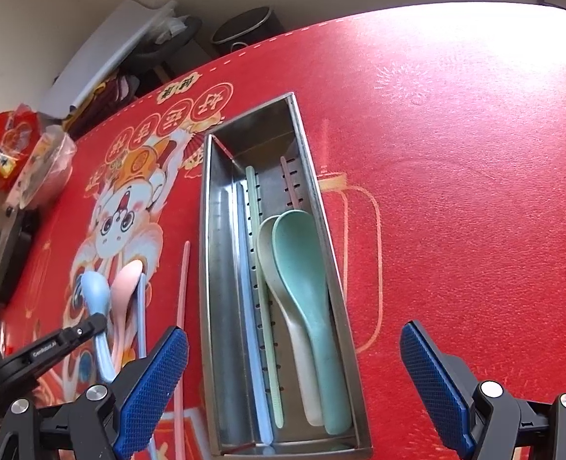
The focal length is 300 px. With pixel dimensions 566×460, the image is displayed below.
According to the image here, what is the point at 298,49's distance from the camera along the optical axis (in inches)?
14.65

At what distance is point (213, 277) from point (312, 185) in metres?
0.092

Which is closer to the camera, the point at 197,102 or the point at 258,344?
the point at 258,344

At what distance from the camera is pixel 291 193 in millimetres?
251

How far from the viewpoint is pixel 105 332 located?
0.873 ft

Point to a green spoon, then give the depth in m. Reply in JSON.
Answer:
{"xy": [301, 248], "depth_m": 0.199}

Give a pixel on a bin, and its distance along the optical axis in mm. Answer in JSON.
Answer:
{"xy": [246, 29], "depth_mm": 846}

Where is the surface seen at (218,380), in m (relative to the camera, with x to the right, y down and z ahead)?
(-0.040, 0.092, 0.168)

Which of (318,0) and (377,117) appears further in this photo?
(318,0)

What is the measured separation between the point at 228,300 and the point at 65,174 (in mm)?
565

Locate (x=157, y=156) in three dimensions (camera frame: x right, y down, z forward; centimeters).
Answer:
(-17.4, -10.3, 38.9)

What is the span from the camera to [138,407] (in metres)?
0.071

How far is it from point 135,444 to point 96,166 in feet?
1.846

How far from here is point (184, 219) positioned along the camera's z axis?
0.302m

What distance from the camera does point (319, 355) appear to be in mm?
161

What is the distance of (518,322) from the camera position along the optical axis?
0.454ft

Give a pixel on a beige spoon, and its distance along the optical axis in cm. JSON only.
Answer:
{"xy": [265, 237], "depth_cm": 21.5}

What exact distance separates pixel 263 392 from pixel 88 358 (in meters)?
0.240

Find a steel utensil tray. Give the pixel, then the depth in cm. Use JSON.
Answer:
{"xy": [223, 317], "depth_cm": 19.9}

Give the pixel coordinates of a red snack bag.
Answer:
(1,145)

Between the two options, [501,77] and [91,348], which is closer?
[501,77]

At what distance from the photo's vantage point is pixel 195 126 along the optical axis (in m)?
0.380

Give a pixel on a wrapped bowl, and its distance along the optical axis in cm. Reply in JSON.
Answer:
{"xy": [46, 165], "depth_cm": 50.4}
